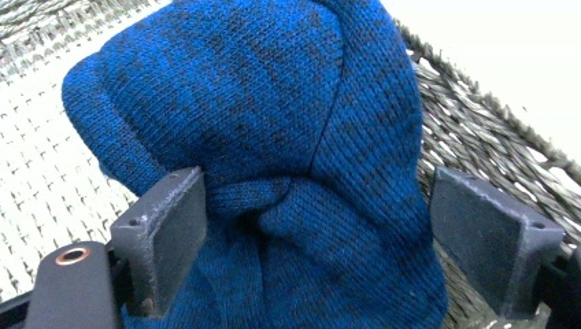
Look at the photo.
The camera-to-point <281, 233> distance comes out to 10.9 cm.
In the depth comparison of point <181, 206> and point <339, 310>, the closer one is point <181, 206>.
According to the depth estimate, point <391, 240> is 10.1 cm from the camera.
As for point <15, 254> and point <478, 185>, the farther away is point <15, 254>.
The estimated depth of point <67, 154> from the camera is 22.3 cm.
